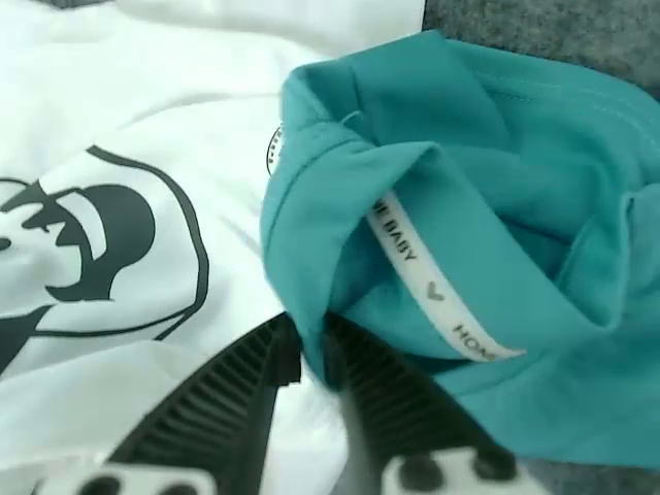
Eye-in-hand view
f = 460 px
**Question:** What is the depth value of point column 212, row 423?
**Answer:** 8.9cm

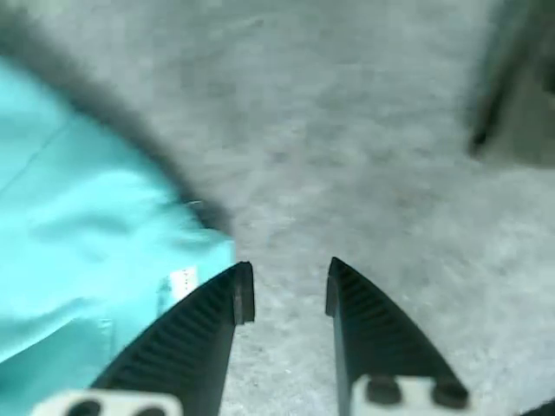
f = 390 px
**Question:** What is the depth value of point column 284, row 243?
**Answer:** 17.5cm

